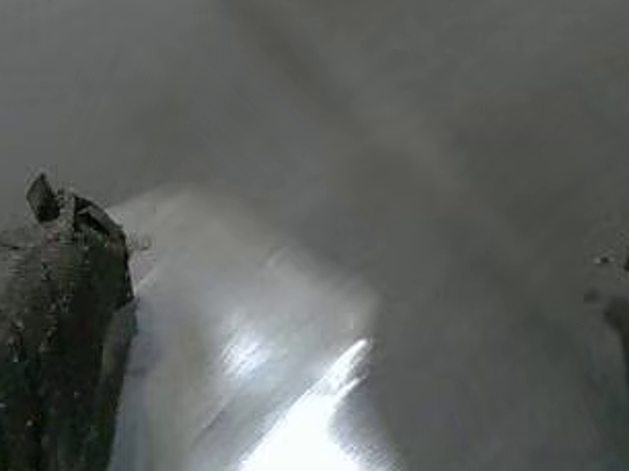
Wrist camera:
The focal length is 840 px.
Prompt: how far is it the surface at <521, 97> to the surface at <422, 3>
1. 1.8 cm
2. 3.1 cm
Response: 2

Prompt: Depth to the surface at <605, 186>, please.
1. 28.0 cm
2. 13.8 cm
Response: 2

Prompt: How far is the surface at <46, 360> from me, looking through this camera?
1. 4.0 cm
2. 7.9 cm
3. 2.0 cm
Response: 2

